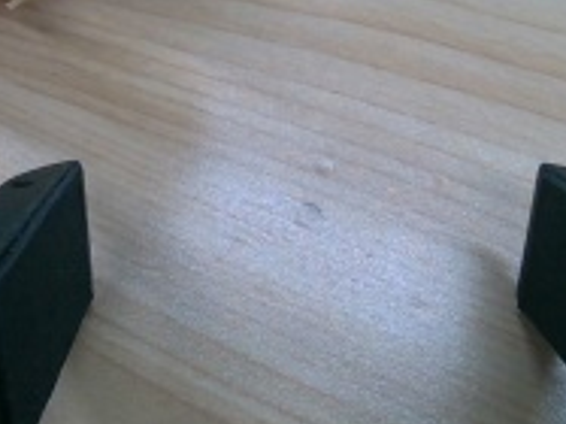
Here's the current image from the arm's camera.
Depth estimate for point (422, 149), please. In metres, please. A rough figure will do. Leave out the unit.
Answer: 0.12
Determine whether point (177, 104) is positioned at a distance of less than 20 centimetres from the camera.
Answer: Yep.
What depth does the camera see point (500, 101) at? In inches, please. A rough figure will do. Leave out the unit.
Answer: 5
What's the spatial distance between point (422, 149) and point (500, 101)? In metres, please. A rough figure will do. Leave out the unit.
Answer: 0.02
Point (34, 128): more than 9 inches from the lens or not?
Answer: Nope.
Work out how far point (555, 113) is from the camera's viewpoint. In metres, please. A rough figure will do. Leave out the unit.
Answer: 0.12
